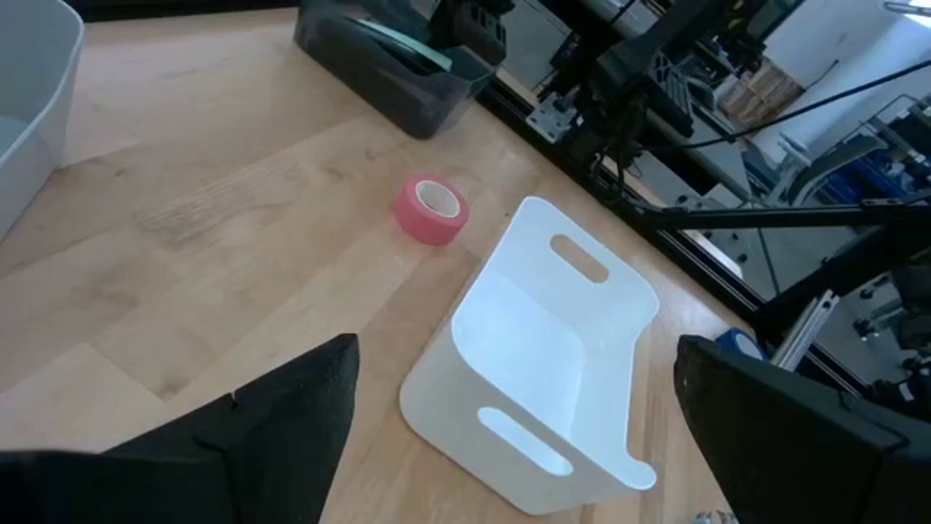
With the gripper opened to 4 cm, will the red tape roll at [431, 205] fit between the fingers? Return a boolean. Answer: False
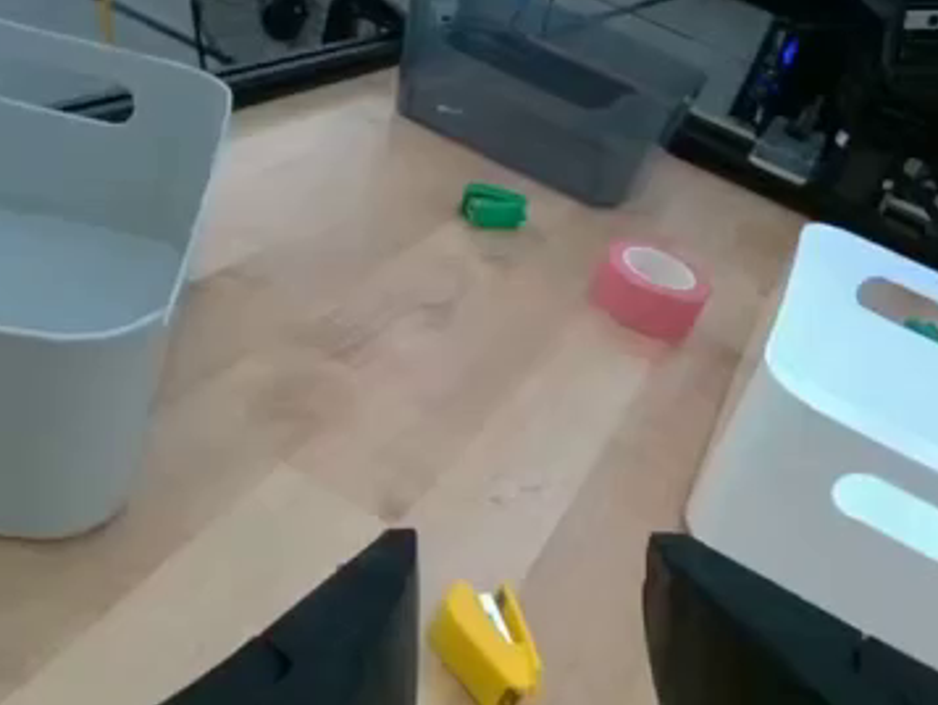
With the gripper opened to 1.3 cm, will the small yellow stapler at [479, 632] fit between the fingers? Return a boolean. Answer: False
